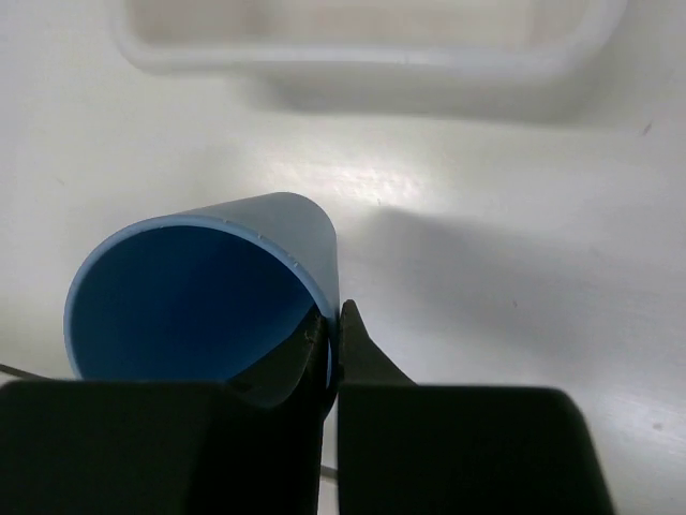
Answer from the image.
Give the depth of the point at (392, 328) relative to the camera. Use m.
Answer: approx. 0.383m
Let me check the distance from the point at (300, 328) to the point at (60, 20). Use m.
Answer: approx. 0.538m
Which sits closer to the camera, the point at (60, 20) or the point at (222, 370), in this frame?
Answer: the point at (222, 370)
